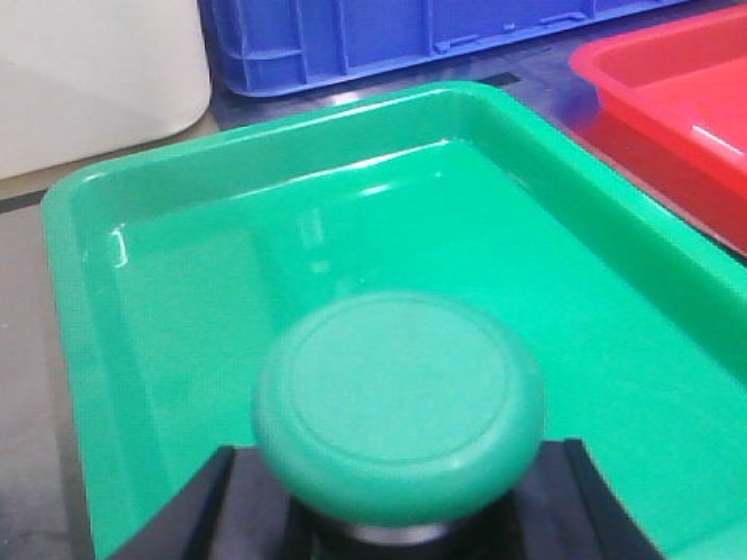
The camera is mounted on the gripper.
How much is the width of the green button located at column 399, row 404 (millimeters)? Approximately 34 mm.
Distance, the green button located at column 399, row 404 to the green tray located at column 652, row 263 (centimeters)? I get 27.5 cm.
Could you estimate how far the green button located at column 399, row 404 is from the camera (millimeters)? The camera is 90 mm from the green button located at column 399, row 404.
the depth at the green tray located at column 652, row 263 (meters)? Depth: 0.340 m.
